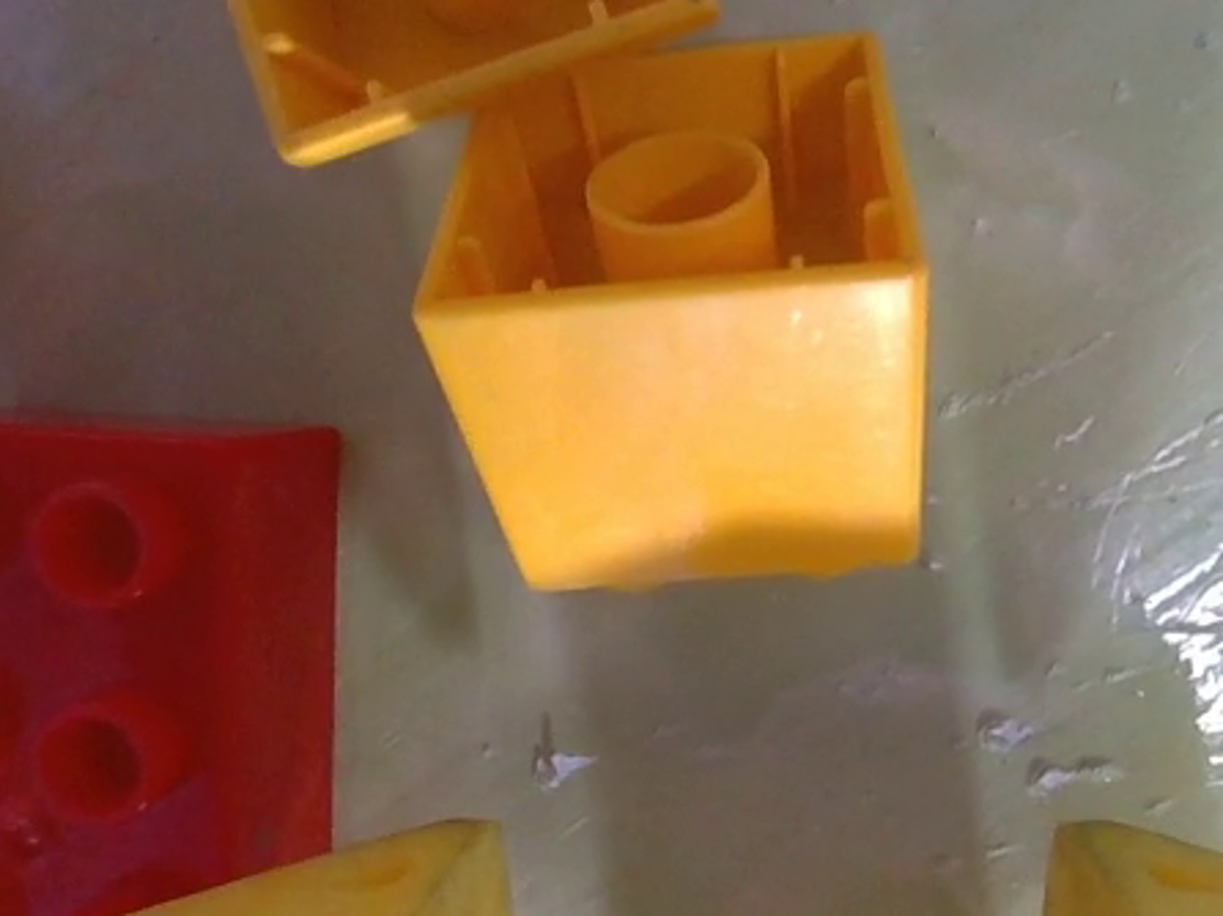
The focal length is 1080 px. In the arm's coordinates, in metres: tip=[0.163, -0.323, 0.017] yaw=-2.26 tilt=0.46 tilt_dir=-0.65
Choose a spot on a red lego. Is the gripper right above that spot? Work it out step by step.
Red lego: pixel (113, 596)
Spot straight below the gripper: (775, 791)
Gap right in the picture ≈ -0.047 m
Gap up in the picture ≈ 0.021 m
Picture right, in the arm's axes = (cos(yaw), sin(yaw)) = (cos(-2.26), sin(-2.26)) = (-0.636, -0.772)
Picture up, in the arm's axes = (-sin(yaw), cos(yaw)) = (0.772, -0.636)
Move = gap right · picture right + gap up · picture up = -0.047 · (-0.636, -0.772) + 0.021 · (0.772, -0.636) = (0.046, 0.023) m
Target = tip + move = (0.163, -0.323) + (0.046, 0.023) = (0.209, -0.300) m
Length of the move = √(0.046² + 0.023²) = 0.051 m
Lined up (within 0.02 m)? 0.051 ≥ 0.02, so no
